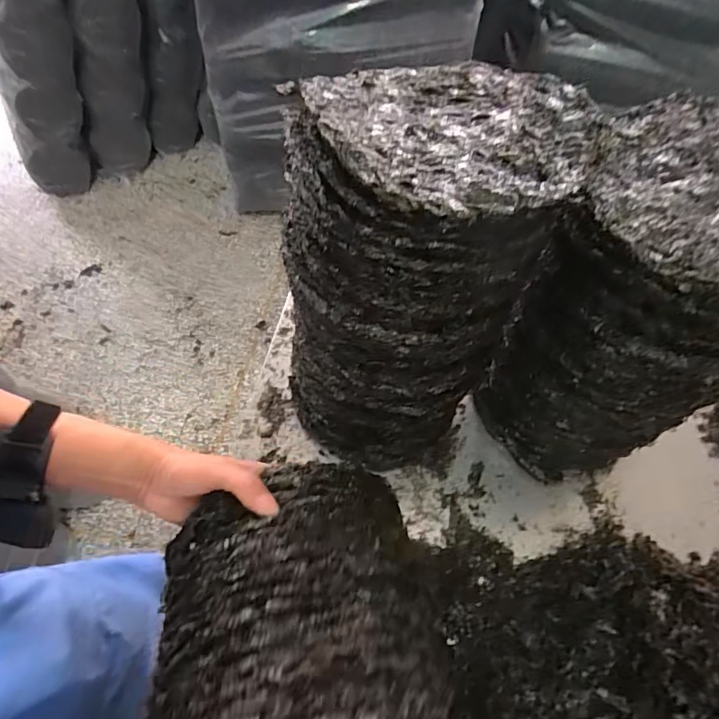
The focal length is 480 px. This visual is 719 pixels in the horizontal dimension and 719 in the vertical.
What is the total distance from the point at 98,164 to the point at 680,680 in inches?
101.41

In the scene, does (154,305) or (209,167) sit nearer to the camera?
(154,305)

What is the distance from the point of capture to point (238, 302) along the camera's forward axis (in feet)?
5.664

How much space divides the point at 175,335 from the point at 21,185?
4.302ft

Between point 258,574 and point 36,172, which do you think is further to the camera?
point 36,172

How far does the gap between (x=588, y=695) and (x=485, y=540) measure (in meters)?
0.161

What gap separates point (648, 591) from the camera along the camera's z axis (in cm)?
48.3

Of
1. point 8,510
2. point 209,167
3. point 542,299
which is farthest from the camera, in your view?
point 209,167

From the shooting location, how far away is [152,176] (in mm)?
2252

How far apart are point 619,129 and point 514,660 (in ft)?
1.562

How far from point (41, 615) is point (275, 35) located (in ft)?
5.284

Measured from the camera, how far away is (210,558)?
0.334m

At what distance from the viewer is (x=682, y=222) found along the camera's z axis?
0.319 meters

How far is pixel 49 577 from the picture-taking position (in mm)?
408

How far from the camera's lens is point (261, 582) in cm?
30.4

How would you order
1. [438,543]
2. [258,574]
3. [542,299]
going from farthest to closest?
[438,543], [542,299], [258,574]

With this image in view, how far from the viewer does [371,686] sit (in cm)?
25.8

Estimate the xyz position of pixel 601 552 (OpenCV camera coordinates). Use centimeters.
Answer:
(27.0, 21.5, 53.6)

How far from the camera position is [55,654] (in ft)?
1.129

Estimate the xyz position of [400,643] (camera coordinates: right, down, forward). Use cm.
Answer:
(2.4, 16.9, 28.5)

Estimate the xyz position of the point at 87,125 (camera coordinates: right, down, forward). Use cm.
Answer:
(-117.5, -101.2, 208.0)

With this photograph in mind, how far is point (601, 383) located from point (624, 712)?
30.0 cm

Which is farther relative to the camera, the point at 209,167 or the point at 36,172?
the point at 209,167
